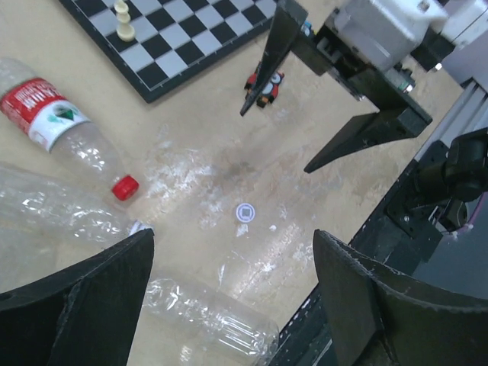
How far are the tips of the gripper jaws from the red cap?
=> 269 mm
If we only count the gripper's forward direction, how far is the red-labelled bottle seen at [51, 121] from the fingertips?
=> 212 mm
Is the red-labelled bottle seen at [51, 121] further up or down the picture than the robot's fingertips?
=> up
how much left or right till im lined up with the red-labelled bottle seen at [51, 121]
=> 226 mm left
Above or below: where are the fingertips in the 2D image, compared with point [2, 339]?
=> above
